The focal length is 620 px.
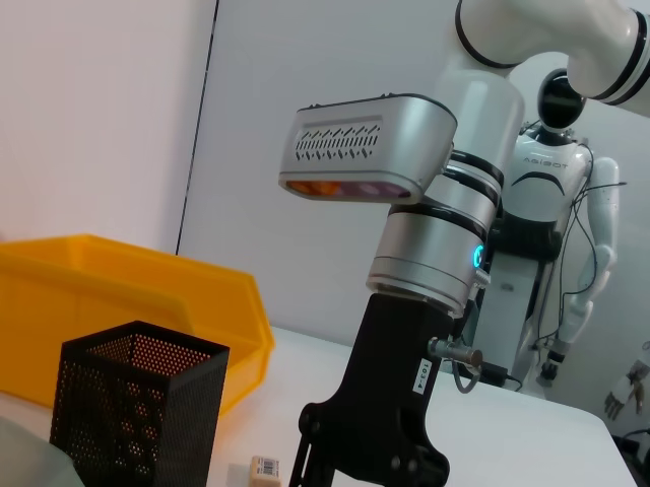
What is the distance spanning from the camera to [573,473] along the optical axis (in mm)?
584

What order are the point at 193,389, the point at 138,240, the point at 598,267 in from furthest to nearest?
the point at 598,267, the point at 138,240, the point at 193,389

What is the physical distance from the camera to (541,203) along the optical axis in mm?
2301

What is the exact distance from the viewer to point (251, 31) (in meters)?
0.854

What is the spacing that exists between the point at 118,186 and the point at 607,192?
1.985 m

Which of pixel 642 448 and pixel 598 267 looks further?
pixel 642 448

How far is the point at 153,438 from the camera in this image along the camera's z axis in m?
0.338

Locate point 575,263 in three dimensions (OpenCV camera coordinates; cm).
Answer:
(101.3, 6.7, 245.8)

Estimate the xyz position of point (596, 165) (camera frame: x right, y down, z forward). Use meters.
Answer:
(1.017, -0.295, 2.281)

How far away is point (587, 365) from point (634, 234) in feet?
2.036

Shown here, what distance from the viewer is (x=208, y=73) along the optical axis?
2.865 feet

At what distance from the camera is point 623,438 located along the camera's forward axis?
9.213ft

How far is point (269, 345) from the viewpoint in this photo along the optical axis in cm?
57.5

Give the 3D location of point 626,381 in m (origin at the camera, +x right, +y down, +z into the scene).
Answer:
(1.206, 0.533, 2.449)

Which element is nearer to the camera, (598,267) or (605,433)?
(605,433)

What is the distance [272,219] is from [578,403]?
2441 millimetres

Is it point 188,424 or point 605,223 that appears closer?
point 188,424

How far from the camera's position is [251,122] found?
0.866 metres

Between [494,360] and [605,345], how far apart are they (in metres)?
0.591

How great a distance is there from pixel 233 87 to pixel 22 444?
2.032 feet

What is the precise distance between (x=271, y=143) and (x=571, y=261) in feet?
6.366

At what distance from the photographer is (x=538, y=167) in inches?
88.92

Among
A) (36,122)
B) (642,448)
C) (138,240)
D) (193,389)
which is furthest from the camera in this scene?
(642,448)
